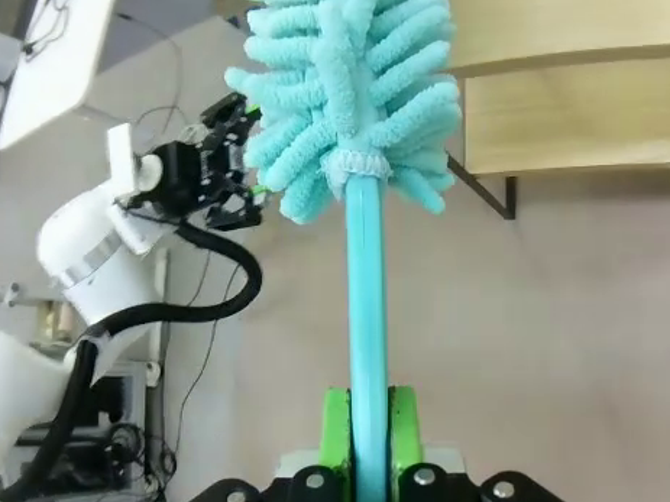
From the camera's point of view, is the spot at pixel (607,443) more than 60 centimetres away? No
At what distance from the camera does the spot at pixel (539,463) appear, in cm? Roughly 51 centimetres
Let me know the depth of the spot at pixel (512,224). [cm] Roughly 58 centimetres
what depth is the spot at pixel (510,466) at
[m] Roughly 0.53 metres
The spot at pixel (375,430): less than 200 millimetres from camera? Yes
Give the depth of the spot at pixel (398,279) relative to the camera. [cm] Roughly 66 centimetres
